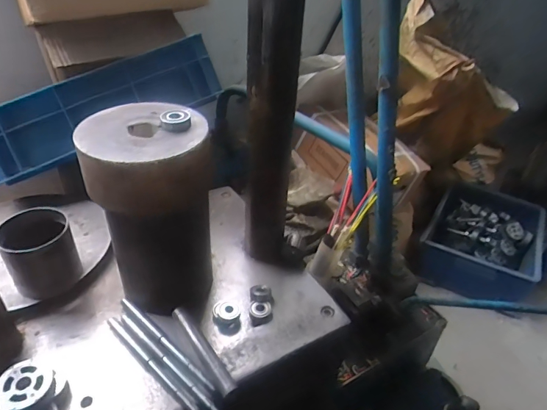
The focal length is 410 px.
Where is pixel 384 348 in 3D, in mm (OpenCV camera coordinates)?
(200, 260, 750)

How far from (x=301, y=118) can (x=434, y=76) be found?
39.6 cm

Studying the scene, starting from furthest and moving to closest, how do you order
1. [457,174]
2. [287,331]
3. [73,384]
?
[457,174] → [287,331] → [73,384]

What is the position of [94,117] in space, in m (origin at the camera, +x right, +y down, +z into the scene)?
(-0.210, -0.102, 0.473)

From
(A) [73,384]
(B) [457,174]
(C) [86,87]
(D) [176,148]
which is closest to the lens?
(D) [176,148]

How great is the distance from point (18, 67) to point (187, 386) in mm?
723

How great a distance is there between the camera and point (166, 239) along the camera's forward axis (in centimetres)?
50.8

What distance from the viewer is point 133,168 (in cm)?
40.8

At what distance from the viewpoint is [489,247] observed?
4.046 feet

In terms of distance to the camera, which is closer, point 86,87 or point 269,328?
point 269,328

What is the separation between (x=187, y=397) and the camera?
1.533 ft

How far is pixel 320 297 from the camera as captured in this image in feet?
1.985

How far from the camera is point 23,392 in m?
0.405

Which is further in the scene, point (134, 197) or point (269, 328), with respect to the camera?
point (269, 328)

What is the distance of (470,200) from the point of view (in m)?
1.273

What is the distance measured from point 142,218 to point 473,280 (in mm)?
989

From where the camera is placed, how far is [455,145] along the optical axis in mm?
1135

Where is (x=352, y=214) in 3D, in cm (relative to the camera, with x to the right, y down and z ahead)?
(13.2, 1.5, 69.3)

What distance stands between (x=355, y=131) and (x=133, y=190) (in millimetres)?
366

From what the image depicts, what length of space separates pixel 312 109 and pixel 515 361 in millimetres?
825

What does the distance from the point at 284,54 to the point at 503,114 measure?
81.5 centimetres

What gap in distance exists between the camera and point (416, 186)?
1159 millimetres
